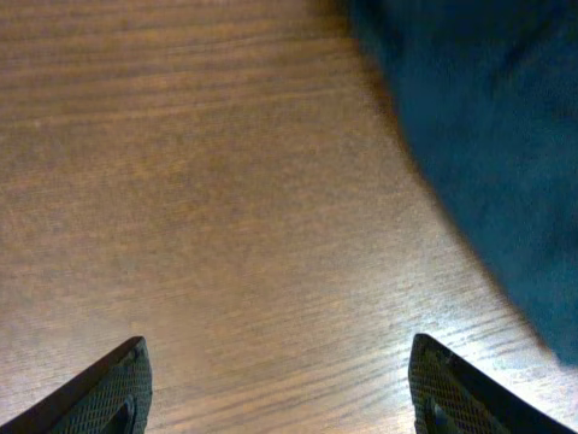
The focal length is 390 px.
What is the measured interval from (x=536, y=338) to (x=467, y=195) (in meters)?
0.102

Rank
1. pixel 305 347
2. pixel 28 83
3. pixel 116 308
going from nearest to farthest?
pixel 28 83
pixel 116 308
pixel 305 347

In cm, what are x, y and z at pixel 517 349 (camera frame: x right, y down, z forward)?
(13.2, 7.6, 22.6)

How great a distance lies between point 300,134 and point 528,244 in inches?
5.22

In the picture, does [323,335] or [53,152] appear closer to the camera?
[53,152]

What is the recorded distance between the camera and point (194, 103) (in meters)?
0.170

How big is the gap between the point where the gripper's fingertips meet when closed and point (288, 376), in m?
0.118

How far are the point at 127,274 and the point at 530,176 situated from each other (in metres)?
0.200

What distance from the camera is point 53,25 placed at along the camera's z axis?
155 millimetres

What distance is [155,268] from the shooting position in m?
0.180

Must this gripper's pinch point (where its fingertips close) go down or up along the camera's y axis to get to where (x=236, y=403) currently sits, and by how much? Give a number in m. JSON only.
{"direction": "down", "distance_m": 0.062}

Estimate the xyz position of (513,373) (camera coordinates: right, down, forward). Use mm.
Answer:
(132, 91, 229)

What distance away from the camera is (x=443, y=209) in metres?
0.201

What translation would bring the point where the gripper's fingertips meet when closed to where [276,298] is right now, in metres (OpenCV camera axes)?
(-0.004, 0.006, 0.098)

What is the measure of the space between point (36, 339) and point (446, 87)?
0.221 m

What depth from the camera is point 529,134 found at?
0.187m

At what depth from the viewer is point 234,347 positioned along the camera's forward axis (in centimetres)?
19.4

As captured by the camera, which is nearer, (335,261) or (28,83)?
(28,83)

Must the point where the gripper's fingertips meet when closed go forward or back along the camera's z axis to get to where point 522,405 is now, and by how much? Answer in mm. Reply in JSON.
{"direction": "back", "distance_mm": 33}

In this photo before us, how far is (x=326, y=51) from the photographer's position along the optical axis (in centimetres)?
17.6

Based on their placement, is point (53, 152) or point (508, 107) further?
point (508, 107)

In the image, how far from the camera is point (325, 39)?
17.5 centimetres

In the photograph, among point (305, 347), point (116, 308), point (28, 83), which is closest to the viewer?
point (28, 83)

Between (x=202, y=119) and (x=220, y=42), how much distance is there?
3.4cm

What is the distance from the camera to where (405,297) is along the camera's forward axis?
8.12 inches

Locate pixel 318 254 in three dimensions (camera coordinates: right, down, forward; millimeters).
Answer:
(15, 19, 193)

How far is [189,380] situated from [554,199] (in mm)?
204
